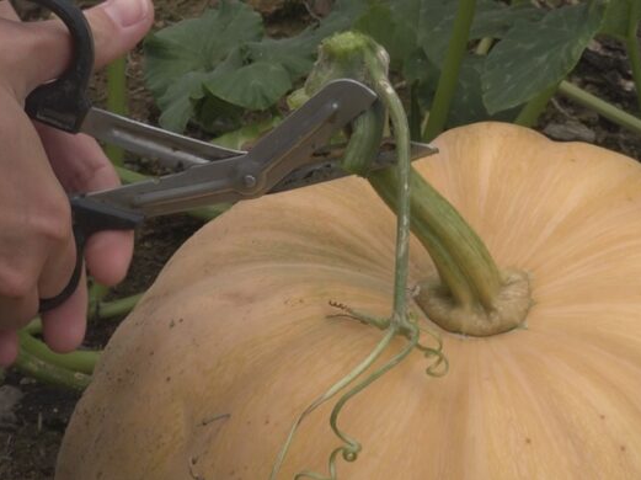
Query: I'm curious how long the pumpkin stem near (432,214) is. A rough figure will do. Write numbers in words.
Result: one hundred nineteen millimetres
Query: Give the true size of the metal blade near (249,164) along its longest axis. A rough figure will do. Write numbers in words.
Result: one hundred millimetres
Query: how wide is the metal blade near (249,164), more than 30 millimetres?
Result: no
Query: How far is the metal blade near (249,164) located from the pumpkin stem near (432,214)? A rough figure will do. Write numbers in words.
Result: sixty-eight millimetres
